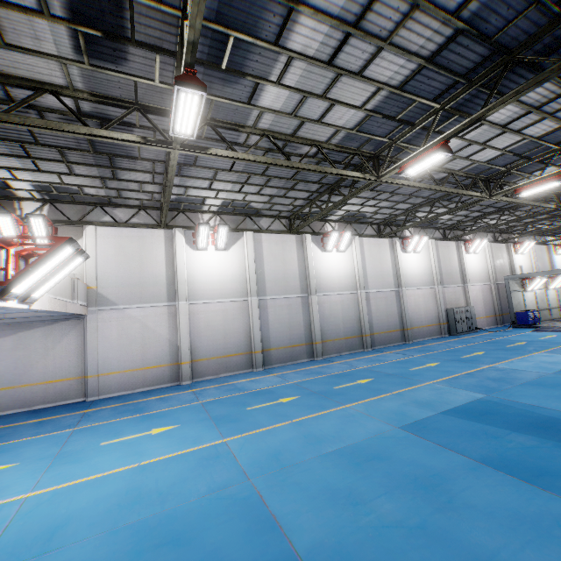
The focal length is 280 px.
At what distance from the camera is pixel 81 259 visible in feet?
22.6

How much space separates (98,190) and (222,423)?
11.1 m

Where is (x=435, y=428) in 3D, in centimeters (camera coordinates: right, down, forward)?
(388, 371, 704)

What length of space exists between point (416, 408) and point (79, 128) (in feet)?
39.1

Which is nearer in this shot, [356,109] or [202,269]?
[356,109]

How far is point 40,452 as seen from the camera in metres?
7.59

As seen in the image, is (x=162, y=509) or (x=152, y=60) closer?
(x=162, y=509)

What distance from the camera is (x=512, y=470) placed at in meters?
5.14

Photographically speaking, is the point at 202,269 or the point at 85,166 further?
the point at 202,269

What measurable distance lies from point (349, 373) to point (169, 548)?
1043 cm

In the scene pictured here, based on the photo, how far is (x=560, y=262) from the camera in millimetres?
32938

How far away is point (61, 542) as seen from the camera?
14.3 feet

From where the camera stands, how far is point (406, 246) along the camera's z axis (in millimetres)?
22281

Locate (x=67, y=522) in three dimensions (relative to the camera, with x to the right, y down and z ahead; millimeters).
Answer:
(-3626, 4118, 4766)

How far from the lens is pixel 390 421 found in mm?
7676

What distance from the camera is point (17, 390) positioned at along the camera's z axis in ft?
38.2

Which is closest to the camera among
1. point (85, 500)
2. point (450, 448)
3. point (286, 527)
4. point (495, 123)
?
point (286, 527)

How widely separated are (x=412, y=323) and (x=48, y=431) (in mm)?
21571

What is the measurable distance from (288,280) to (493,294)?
21396mm

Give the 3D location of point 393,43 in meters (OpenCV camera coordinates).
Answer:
(2.62, -5.51, 6.52)

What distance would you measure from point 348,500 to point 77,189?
574 inches

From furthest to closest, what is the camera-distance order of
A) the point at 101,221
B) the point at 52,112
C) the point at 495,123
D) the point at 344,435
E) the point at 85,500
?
the point at 101,221, the point at 495,123, the point at 52,112, the point at 344,435, the point at 85,500

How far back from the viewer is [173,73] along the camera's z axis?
6801 mm
